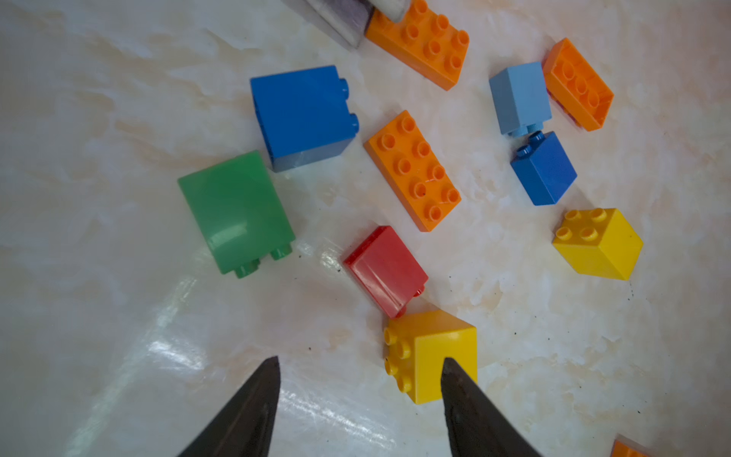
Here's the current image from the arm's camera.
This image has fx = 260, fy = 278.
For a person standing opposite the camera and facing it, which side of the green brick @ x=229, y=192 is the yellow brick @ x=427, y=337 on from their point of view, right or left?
left
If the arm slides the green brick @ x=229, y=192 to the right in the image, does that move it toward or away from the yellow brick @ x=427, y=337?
toward
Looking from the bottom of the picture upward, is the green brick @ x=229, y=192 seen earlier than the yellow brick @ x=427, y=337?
no
